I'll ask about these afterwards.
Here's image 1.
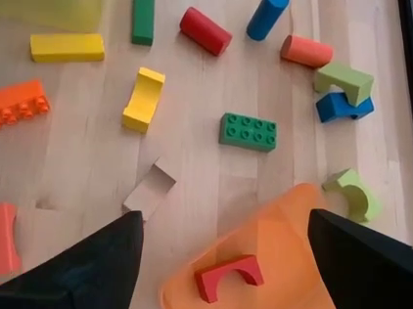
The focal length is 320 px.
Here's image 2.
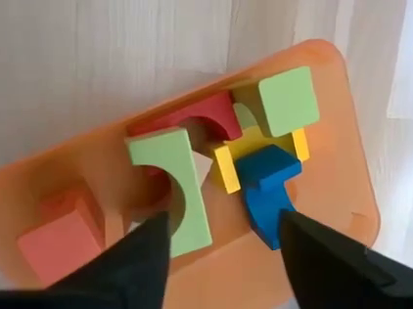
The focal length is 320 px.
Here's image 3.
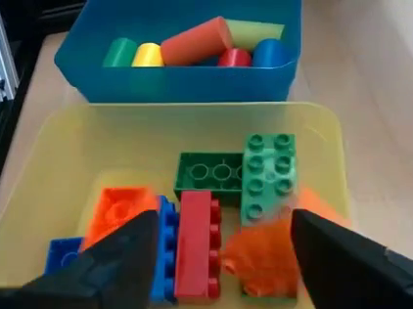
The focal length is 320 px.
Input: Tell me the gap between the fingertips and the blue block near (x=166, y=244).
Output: 8.4cm.
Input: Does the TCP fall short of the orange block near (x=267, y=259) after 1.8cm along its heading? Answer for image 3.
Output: Yes.
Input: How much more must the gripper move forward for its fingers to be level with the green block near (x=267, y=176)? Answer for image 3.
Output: 7.8cm.
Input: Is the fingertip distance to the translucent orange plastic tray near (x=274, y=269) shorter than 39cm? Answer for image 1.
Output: Yes.
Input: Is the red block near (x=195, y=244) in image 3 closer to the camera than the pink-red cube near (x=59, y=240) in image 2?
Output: No.
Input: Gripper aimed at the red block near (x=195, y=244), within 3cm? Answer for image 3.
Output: No.
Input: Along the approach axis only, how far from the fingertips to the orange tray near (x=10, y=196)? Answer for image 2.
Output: 7.8cm.
